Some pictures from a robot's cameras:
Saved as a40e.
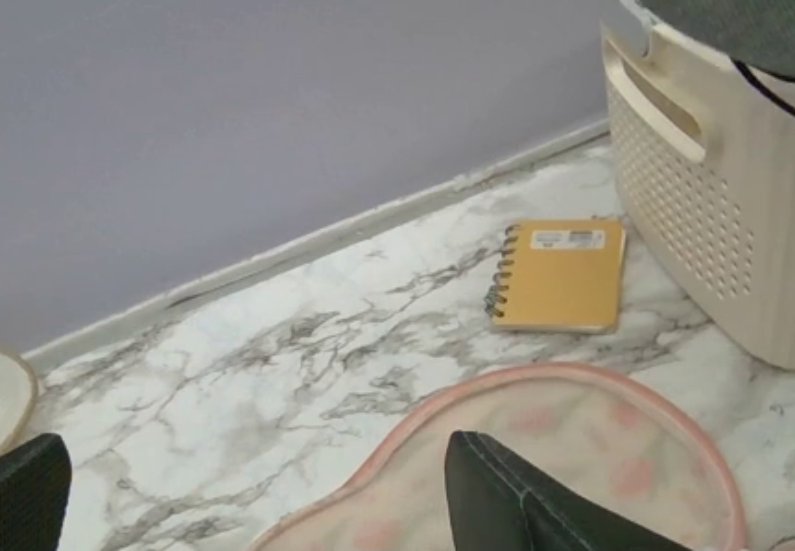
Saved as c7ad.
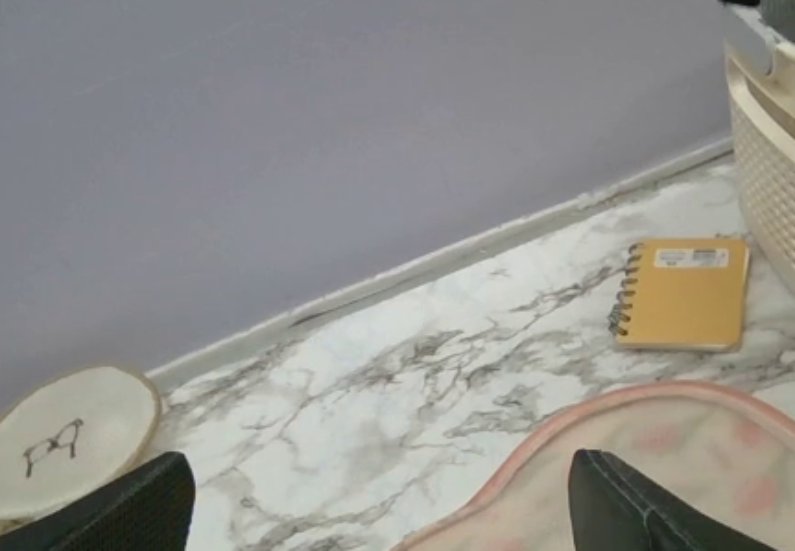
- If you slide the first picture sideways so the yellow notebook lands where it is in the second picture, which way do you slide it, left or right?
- Right
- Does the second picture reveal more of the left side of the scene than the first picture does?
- Yes
